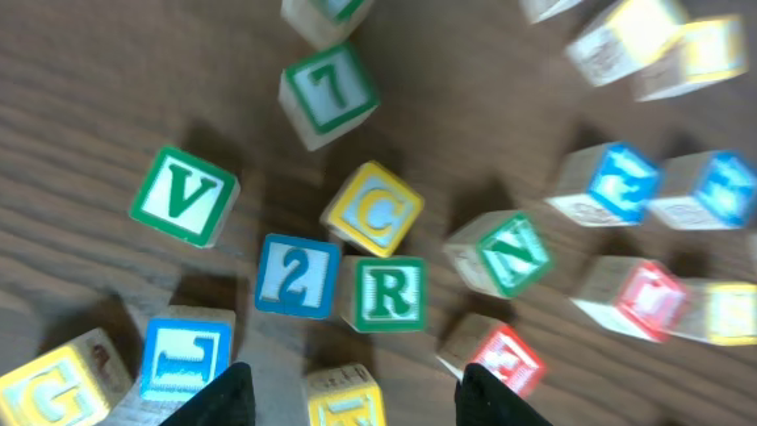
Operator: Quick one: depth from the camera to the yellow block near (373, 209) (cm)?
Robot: 17.4 centimeters.
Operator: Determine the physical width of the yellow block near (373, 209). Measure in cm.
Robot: 3.1 centimeters.
